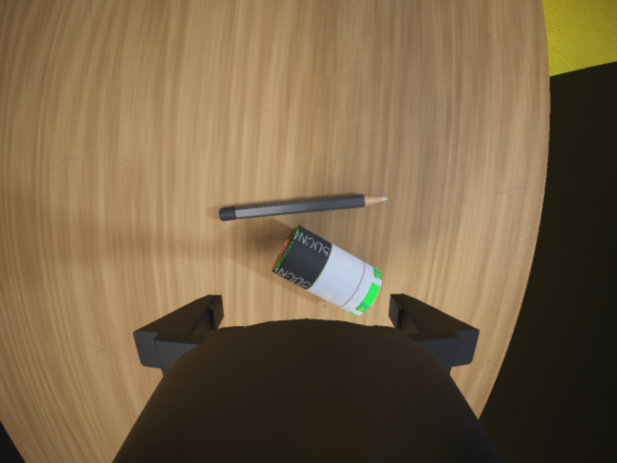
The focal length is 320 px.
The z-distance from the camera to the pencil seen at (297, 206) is 8 inches.
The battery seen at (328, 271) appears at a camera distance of 7 inches.
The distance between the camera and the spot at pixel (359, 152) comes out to 8 inches.
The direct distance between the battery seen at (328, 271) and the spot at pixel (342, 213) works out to 2 inches.
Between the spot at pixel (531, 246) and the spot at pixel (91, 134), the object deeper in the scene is the spot at pixel (531, 246).
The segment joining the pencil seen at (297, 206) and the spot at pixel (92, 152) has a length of 6 inches.
